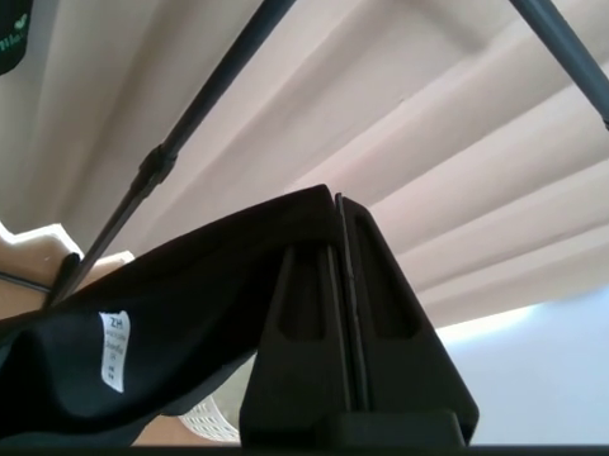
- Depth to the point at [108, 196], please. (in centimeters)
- 98.0cm.
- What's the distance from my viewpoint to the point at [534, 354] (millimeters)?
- 1007mm.
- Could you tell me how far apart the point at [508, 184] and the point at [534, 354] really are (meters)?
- 0.467m.
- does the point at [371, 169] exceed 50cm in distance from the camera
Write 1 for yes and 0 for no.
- 1
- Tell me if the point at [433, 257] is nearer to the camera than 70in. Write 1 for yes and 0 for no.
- 1
